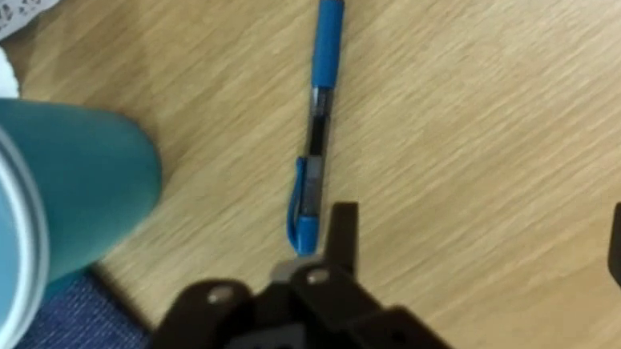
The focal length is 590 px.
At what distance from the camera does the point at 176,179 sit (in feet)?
0.95

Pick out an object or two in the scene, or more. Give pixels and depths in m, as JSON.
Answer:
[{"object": "pen", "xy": [318, 117], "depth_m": 0.262}]

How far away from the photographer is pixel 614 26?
23.8 centimetres

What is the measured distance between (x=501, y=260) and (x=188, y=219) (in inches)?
5.91

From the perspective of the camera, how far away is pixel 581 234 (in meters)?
0.26

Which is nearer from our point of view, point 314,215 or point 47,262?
point 47,262

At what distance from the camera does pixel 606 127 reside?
0.810 ft

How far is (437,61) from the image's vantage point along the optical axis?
0.25 metres

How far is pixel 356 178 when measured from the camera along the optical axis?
0.894ft

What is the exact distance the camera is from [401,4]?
252mm

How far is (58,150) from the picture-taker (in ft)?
0.68

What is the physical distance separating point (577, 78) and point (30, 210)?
212 millimetres

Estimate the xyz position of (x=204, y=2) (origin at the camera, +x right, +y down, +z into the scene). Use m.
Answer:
(-0.046, -0.077, 0.267)

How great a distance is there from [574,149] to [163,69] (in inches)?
7.47

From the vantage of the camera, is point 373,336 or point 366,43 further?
point 366,43

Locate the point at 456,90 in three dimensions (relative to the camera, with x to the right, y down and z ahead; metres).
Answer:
(0.065, -0.037, 0.255)

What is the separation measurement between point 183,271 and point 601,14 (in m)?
0.23

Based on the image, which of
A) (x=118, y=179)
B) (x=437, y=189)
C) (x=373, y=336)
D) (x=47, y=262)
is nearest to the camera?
(x=373, y=336)
